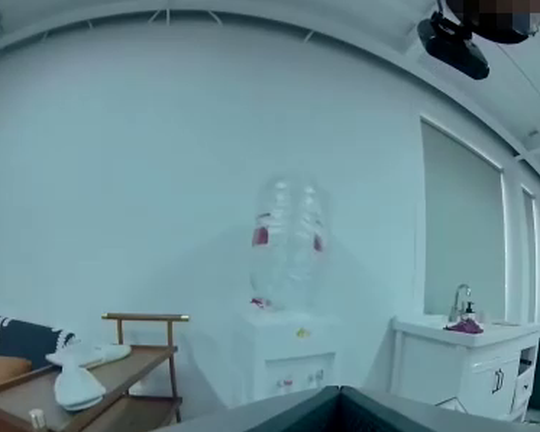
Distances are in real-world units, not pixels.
- Distance of the spot at pixel (165, 303) relative to the spot at pixel (210, 105)? No need to be exact.
- Roughly 1.03 metres.
- Depth estimate for the spot at pixel (165, 303), please. No need to be exact.
- 0.93 metres or so.
- is the spot at pixel (440, 142) nearer to camera compared to the spot at pixel (355, 376)
- No
- Compute the depth of the spot at pixel (220, 270) in camera coordinates. No need to be exact.
- Maybe 0.99 metres.
- camera to the spot at pixel (203, 302) distance pls
No need to be exact.
- It's 0.94 metres away.
